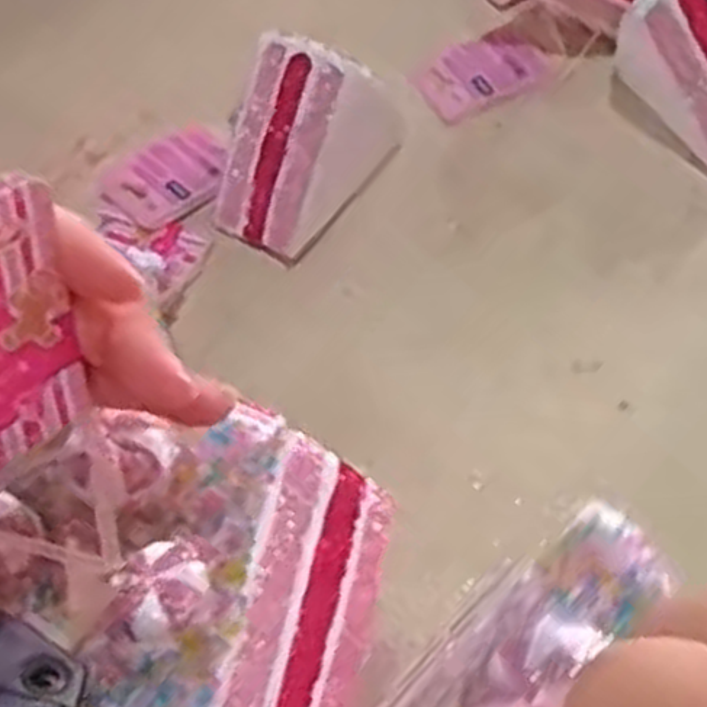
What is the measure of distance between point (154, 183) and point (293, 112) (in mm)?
84

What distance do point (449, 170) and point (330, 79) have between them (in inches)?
2.87

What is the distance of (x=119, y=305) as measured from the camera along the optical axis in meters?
0.249

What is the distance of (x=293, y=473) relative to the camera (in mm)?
300

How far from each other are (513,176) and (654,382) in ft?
0.416

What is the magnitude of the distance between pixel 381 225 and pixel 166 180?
0.354ft

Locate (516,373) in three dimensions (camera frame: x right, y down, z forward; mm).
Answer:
(66, 8, 465)

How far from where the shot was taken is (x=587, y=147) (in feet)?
1.744

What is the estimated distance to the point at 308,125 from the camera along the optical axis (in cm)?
50.0

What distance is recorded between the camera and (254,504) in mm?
293

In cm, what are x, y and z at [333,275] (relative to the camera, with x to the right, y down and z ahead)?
(-0.8, -3.4, 50.6)

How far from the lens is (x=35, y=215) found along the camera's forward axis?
0.775 ft

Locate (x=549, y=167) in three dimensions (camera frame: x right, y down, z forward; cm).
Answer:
(9.0, -8.5, 52.7)

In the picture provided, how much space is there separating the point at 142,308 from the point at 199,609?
0.079 metres

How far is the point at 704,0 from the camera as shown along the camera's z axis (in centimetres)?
48.7

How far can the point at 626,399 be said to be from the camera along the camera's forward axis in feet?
1.474

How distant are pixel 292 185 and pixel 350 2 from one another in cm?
18.0

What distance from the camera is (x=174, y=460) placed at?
0.318 metres
